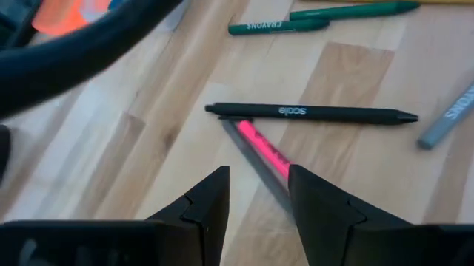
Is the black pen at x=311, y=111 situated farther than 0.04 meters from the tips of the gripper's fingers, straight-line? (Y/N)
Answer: Y
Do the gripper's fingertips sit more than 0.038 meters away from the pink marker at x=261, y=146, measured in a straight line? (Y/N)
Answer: Y
